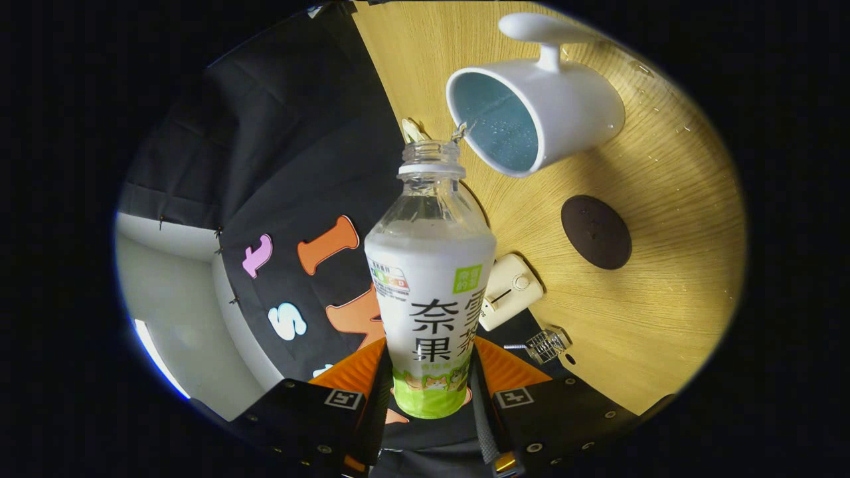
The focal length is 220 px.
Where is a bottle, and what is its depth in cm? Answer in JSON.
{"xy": [429, 244], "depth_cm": 7.8}
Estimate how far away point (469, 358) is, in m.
0.114
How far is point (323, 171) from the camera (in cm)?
88.0
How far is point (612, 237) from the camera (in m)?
0.164
